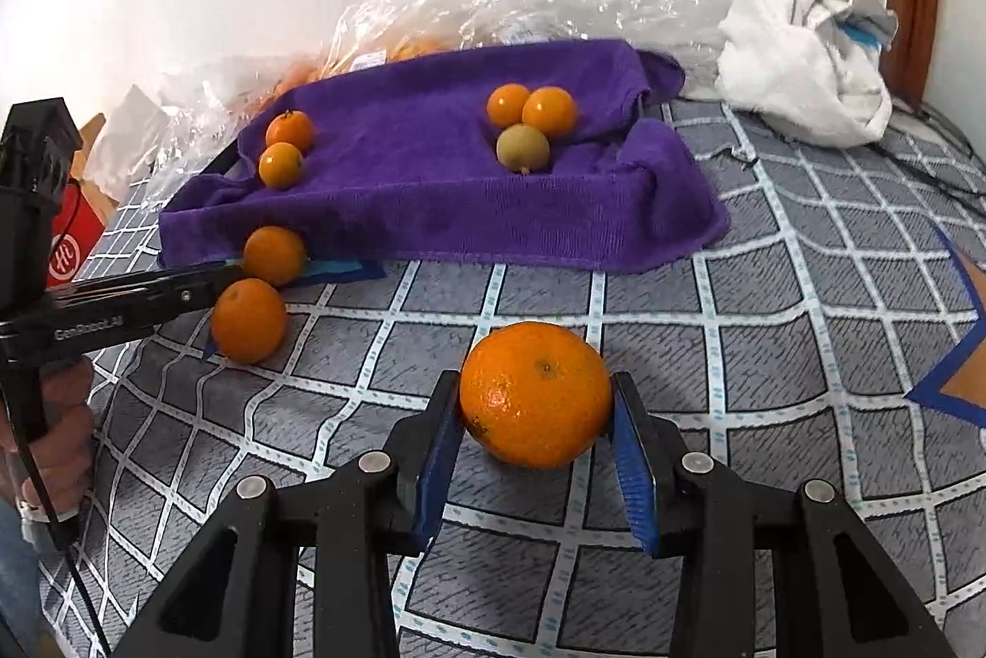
[request] Quick check: width of the orange at [536, 394] in cm? Digits only.
[reply] 4.1
[request] What's the range from the camera to the orange at [536, 394] in cm? Digits only.
[reply] 10.0
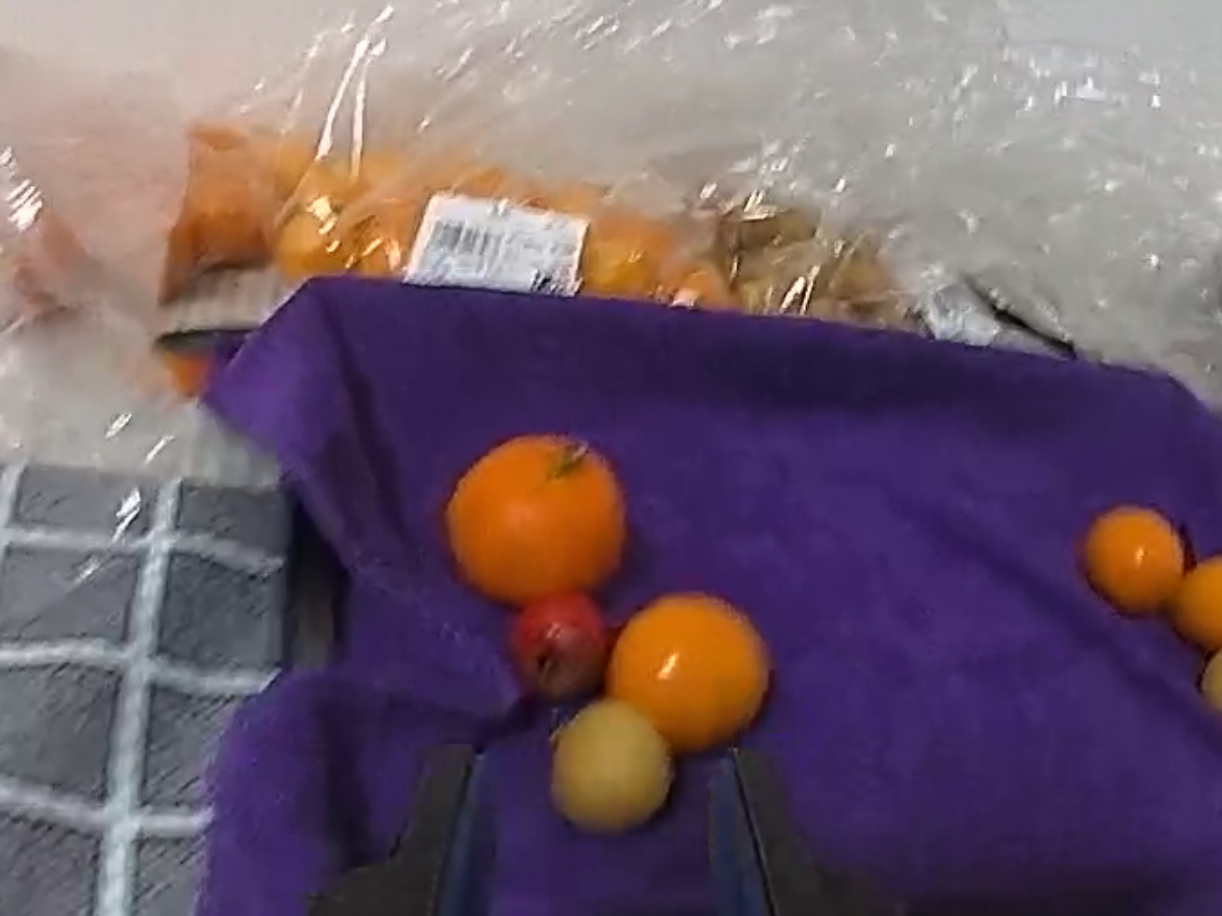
[request] Quick check: width of the yellow fruit at [612, 768] in cm? Digits only.
[reply] 2.5
[request] What's the range from the camera to the small red fruit at [558, 641] in cm? Digits only.
[reply] 24.4
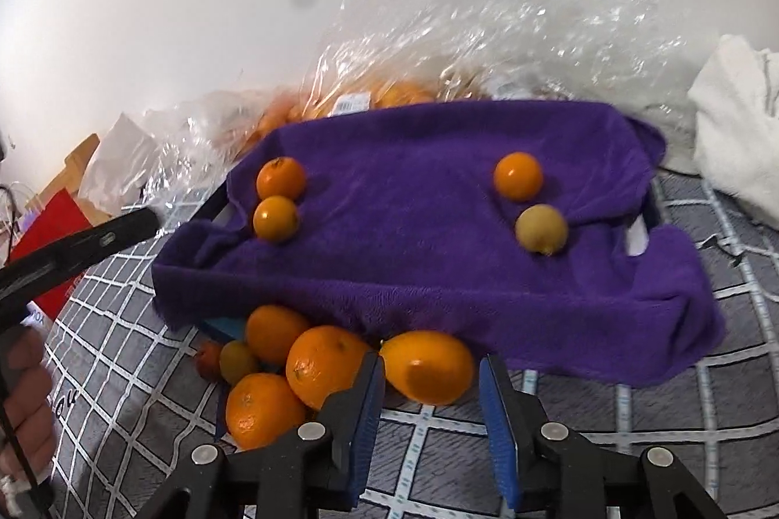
[request] Quick check: width of the yellowish fruit at [541, 229] in cm? Digits only.
[reply] 2.9
[request] What's the range from the camera to the small green fruit at [237, 361] in cm? Digits only.
[reply] 16.7
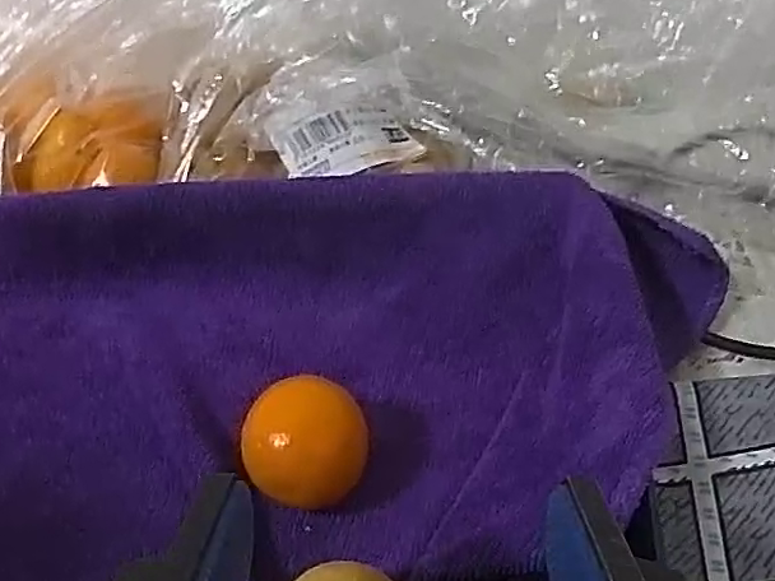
[request] Quick check: width of the small orange fruit at [306, 442] in cm? Digits only.
[reply] 3.2
[request] What's the range from the camera to the towel at [77, 308] in cm? Digits only.
[reply] 26.2
